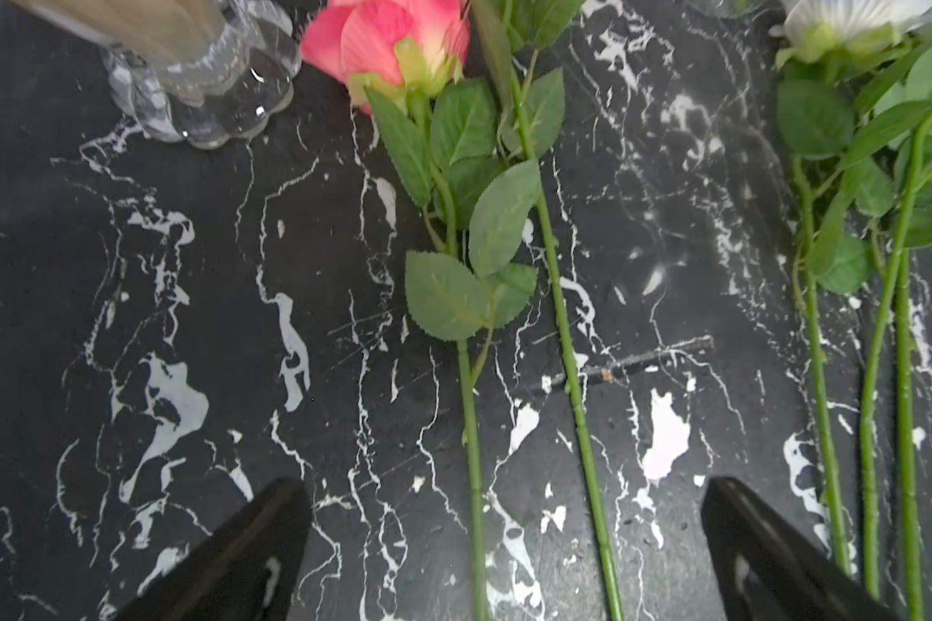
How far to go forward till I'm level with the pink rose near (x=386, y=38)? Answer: Around 155 millimetres forward.
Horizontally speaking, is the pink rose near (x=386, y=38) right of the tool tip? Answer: No
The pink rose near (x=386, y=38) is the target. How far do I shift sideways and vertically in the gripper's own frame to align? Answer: The gripper should go 57 millimetres left and 87 millimetres up.
